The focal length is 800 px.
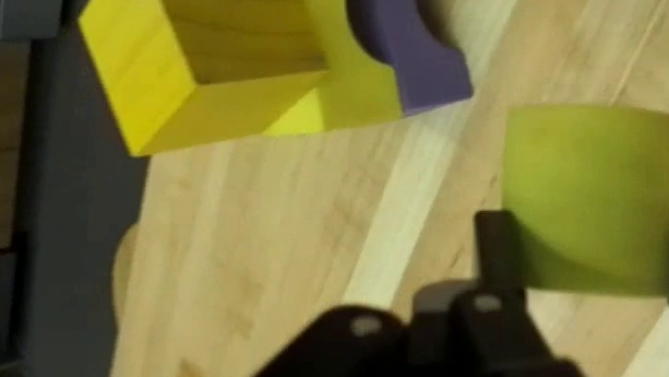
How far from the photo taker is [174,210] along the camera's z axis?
0.519m

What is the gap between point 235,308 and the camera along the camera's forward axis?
0.488m

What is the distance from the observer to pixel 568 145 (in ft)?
0.500

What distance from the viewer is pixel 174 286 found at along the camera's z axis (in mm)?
541

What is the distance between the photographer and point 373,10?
0.958 ft

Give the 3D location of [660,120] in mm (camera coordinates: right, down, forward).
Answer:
(64, -13, 151)

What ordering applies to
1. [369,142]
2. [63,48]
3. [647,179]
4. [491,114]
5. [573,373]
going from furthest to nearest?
1. [63,48]
2. [369,142]
3. [491,114]
4. [647,179]
5. [573,373]

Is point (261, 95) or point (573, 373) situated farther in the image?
point (261, 95)

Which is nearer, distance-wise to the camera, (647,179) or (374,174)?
(647,179)

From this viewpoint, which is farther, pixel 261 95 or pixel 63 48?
pixel 63 48

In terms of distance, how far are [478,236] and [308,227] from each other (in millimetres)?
272

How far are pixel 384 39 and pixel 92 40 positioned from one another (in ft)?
0.320

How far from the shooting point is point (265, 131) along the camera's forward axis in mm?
290

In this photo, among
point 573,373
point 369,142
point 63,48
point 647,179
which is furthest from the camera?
point 63,48

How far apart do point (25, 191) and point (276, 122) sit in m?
3.402

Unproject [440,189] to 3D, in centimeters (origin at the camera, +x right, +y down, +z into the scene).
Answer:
(4.6, 0.0, 34.1)

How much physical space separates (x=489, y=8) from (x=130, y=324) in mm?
399

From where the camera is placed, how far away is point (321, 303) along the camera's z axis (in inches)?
16.65

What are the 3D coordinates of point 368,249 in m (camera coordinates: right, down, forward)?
(0.017, 0.029, 0.386)

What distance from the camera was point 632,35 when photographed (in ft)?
0.852

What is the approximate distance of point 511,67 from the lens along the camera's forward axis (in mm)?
301

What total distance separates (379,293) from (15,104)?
9.395 feet

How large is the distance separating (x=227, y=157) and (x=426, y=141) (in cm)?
15.4
